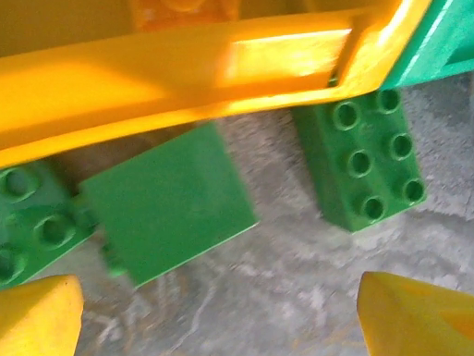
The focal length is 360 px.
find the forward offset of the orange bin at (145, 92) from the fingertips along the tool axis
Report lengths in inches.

0.5 in

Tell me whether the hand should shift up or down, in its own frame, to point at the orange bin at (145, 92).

up

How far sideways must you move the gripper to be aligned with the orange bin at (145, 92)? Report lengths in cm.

1.7 cm left

